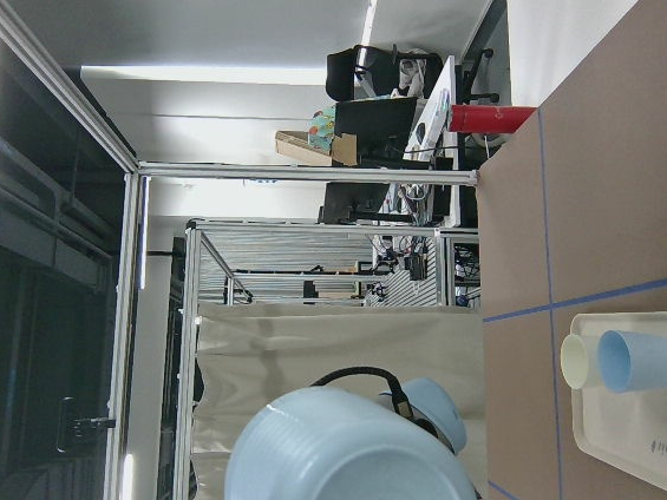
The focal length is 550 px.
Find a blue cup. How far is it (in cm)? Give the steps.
Location: (635, 361)
Edge pixels: (645, 334), (645, 389)
Span in the image = 389 - 334 = 55 px
True span ≈ 6.5 cm
Depth = focal length × true span / span in the image = 550 × 6.5 / 55 = 65.0 cm
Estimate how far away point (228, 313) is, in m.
1.983
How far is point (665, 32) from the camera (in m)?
0.702
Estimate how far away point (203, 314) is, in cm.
198.3
